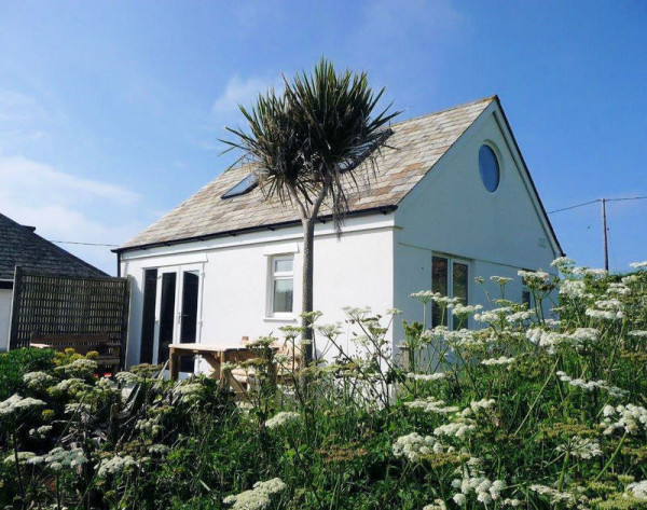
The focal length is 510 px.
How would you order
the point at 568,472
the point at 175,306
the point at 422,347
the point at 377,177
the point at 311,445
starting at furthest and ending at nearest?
the point at 175,306 → the point at 377,177 → the point at 422,347 → the point at 311,445 → the point at 568,472

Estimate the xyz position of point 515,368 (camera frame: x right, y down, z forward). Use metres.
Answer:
(1.43, 0.84, 3.78)

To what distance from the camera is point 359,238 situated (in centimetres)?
927

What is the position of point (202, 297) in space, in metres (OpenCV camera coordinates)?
(-2.96, 1.03, 12.39)

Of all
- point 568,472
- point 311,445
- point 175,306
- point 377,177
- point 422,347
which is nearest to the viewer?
point 568,472

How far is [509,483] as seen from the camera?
2736 millimetres

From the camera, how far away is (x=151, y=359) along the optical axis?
13773 millimetres

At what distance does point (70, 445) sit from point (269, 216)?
310 inches

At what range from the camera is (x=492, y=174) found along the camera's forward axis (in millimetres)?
12375

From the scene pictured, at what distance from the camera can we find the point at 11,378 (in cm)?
624

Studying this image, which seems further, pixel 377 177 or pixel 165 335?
pixel 165 335

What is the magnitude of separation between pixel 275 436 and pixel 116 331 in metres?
11.5

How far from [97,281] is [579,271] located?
12219 millimetres

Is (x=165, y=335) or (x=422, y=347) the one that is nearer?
(x=422, y=347)

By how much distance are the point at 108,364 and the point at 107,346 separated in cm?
49

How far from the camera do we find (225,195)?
47.1 ft

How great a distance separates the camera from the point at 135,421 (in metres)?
4.07

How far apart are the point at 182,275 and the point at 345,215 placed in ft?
20.1

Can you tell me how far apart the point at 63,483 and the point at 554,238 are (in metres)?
14.2

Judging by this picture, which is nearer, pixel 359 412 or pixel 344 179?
pixel 359 412

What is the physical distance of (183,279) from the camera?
12.9 m

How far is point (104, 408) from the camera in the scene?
405 centimetres

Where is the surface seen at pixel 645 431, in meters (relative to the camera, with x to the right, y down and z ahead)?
(2.02, 1.11, 3.19)
